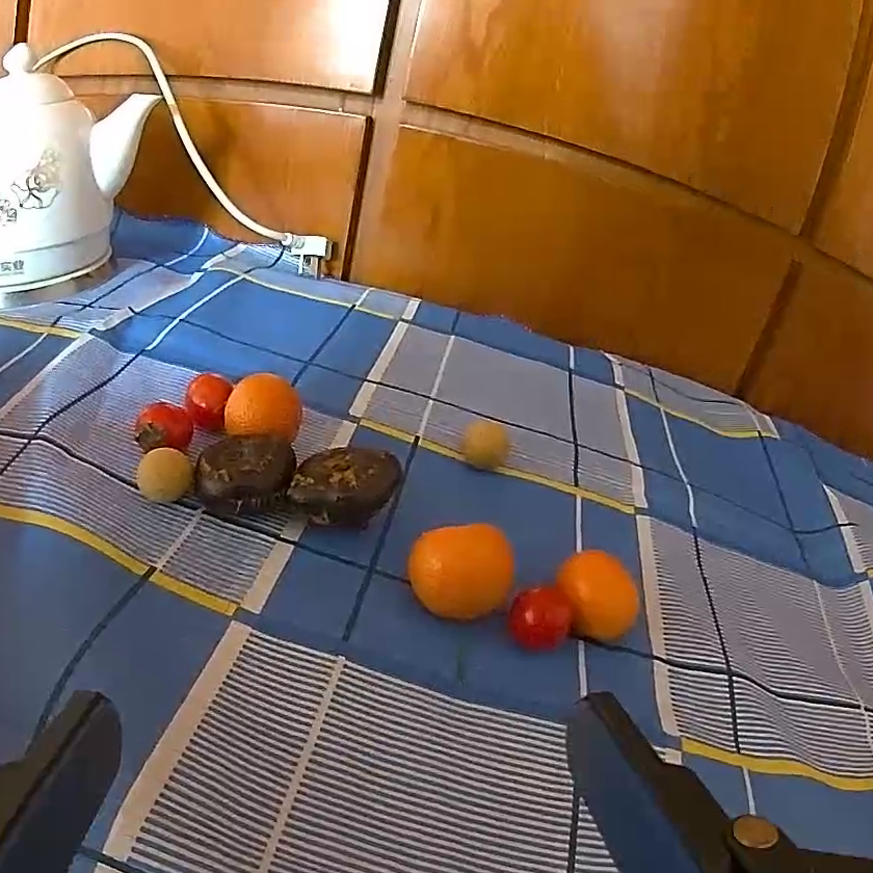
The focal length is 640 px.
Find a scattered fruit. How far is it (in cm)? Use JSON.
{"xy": [461, 569], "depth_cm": 23.5}
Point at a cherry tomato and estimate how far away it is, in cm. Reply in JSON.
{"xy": [537, 619], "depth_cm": 23.7}
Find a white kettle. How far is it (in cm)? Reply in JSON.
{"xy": [29, 174], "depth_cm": 35.2}
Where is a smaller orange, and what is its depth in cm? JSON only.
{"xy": [601, 591], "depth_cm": 24.5}
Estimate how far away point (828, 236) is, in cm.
39.8
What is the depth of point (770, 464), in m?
0.41
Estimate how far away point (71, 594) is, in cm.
21.9
